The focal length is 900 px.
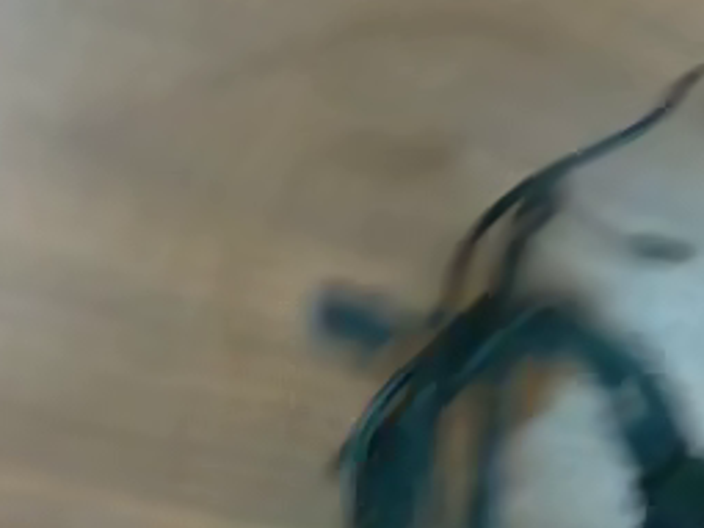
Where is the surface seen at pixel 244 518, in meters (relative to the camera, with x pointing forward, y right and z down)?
(0.299, -0.034, 0.084)

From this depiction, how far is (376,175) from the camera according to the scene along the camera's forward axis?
11.83 inches

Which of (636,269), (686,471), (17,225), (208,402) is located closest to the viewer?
(686,471)

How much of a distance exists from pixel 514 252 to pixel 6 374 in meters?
0.167

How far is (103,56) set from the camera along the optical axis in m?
0.274

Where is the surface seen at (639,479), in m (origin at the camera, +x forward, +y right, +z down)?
(0.221, 0.074, 0.056)

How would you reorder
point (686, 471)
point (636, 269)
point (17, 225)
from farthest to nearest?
point (636, 269) → point (17, 225) → point (686, 471)

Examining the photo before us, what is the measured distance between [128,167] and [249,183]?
36mm

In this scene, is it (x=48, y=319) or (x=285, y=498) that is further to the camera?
(x=285, y=498)

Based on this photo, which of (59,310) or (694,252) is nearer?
(59,310)

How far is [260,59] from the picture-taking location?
28.6cm

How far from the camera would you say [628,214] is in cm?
33.0

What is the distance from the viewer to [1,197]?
270 millimetres

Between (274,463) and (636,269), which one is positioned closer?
(274,463)

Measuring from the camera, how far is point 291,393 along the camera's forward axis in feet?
0.983

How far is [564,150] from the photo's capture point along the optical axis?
1.050ft

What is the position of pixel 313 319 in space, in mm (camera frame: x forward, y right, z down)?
(299, -12, 18)

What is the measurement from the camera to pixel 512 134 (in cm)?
31.3

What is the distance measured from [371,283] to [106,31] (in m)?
0.110

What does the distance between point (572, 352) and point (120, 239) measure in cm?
15.9

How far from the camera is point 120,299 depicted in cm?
28.2

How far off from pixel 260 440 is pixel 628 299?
146 millimetres

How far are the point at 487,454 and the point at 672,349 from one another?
0.088m
